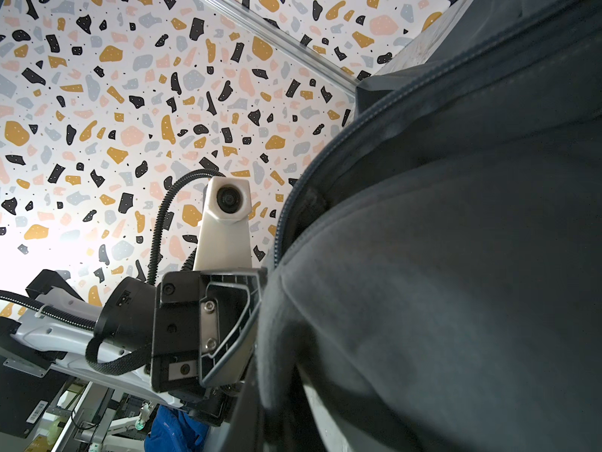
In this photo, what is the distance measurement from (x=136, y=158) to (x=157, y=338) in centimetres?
69.2

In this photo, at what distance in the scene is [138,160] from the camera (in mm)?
672

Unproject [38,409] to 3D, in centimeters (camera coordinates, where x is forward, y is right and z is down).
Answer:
(63.8, -74.5, 48.7)

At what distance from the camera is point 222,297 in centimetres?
15.4

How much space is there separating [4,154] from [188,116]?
49.1 centimetres

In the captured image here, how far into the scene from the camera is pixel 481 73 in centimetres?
8.1

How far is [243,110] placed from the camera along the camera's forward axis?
73.0 centimetres

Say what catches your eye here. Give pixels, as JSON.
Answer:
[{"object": "fabric", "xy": [465, 274]}]

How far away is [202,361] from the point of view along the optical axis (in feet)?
0.462

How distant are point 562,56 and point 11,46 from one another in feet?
3.421

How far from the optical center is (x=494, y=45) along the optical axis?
3.02 inches

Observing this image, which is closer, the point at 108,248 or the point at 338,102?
the point at 108,248

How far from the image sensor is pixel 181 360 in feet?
0.497

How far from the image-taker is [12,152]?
0.591 meters

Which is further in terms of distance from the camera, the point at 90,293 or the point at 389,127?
the point at 90,293

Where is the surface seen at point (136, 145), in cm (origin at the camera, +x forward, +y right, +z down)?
(66.8, -47.0, -21.3)

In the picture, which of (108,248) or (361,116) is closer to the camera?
(361,116)

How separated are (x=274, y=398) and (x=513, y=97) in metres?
0.110
